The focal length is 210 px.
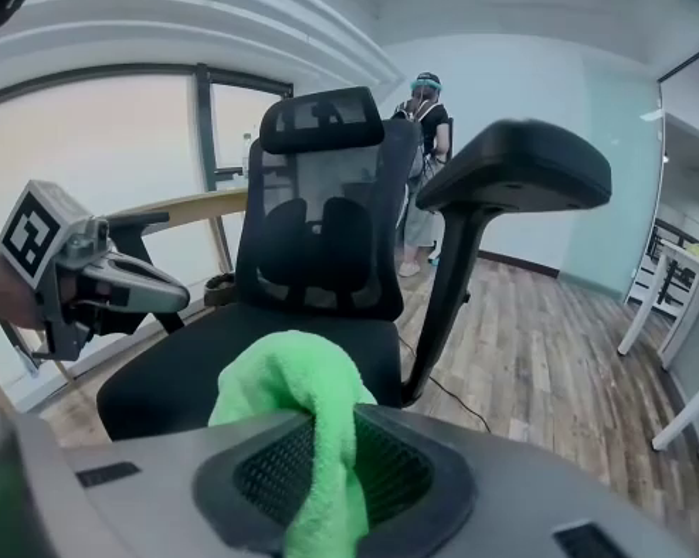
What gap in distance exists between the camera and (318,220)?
0.521 metres

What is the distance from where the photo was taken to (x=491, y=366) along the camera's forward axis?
2.686ft

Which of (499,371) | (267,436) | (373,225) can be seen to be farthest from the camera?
(499,371)

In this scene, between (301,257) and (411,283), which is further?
(411,283)

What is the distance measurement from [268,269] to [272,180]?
0.247 metres

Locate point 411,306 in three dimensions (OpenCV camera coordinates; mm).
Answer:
(384, 164, 1273)

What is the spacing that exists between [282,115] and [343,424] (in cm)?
68.3

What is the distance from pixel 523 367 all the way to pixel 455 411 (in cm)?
44.2

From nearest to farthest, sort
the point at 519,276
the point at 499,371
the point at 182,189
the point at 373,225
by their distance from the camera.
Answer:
1. the point at 373,225
2. the point at 499,371
3. the point at 182,189
4. the point at 519,276

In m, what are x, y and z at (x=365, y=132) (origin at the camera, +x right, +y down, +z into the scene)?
(0.041, -0.359, 0.479)

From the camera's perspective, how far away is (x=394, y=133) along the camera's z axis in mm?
486

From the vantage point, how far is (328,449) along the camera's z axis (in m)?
0.087

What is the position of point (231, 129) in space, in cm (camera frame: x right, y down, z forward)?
(-83.1, -112.3, 129.6)

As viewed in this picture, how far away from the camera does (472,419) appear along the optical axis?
611mm

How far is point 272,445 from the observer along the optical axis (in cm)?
6.5

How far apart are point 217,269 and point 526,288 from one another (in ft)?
7.877

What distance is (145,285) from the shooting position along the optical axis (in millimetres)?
143

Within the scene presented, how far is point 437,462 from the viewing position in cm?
5.5

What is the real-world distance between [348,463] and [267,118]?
724 mm

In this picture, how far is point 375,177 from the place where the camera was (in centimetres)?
48.9

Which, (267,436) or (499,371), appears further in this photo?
(499,371)

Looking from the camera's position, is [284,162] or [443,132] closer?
[284,162]

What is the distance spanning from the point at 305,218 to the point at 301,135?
0.230 m
